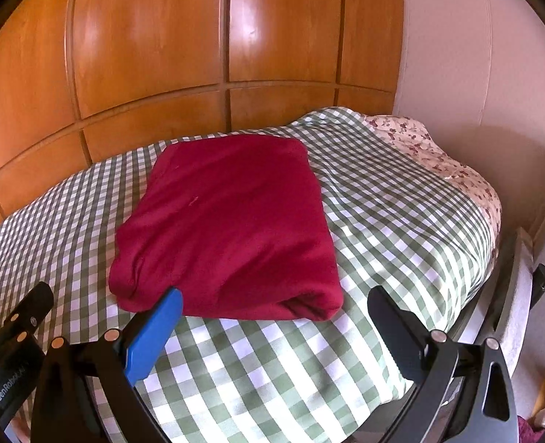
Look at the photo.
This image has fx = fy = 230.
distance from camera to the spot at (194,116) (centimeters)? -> The distance from the camera to the spot at (194,116) is 51.2 cm.
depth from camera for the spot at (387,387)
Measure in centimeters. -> Looking through the camera, the spot at (387,387) is about 13.5 cm away.
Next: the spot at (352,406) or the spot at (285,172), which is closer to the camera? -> Weighing the spot at (352,406) against the spot at (285,172) for camera distance, the nearer is the spot at (352,406).
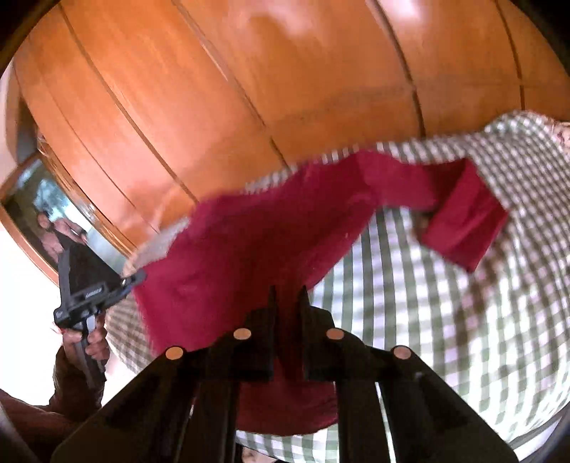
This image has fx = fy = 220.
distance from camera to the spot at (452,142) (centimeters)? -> The distance from the camera to the spot at (452,142) is 33.0 cm.
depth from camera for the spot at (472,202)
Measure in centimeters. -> Looking through the camera, the spot at (472,202) is about 22.9 cm away.
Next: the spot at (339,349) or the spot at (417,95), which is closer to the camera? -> Weighing the spot at (339,349) against the spot at (417,95) for camera distance, the nearer is the spot at (339,349).
